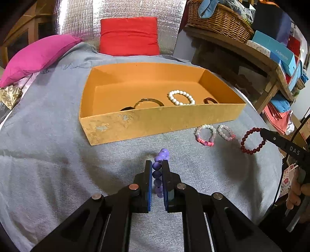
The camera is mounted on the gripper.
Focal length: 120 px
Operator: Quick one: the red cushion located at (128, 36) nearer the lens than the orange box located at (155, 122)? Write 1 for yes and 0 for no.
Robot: 0
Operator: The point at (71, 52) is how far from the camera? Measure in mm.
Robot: 354
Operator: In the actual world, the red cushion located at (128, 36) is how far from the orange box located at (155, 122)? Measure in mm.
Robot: 739
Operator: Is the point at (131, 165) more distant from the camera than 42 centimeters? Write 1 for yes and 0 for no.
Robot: 0
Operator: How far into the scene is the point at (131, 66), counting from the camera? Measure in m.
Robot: 0.279
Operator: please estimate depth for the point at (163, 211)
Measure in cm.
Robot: 13.1
